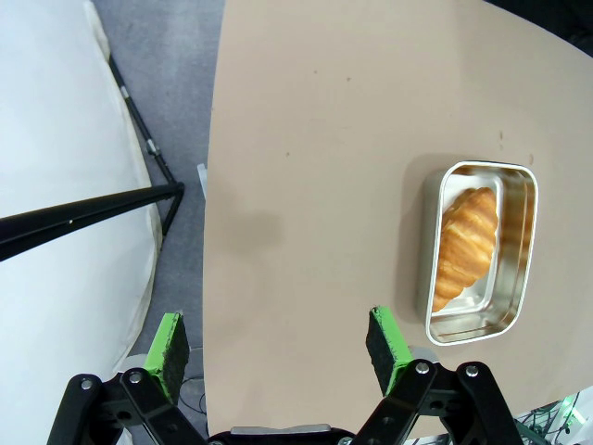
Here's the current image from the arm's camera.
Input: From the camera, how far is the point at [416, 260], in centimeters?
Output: ~34.7 cm.
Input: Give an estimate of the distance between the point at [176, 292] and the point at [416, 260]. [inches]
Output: ~44.1 in.
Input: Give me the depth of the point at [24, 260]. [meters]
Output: ~0.491 m.
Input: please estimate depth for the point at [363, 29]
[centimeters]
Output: ~29.6 cm.
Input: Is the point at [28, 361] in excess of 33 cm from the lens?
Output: Yes.
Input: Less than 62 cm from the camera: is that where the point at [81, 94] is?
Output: No.
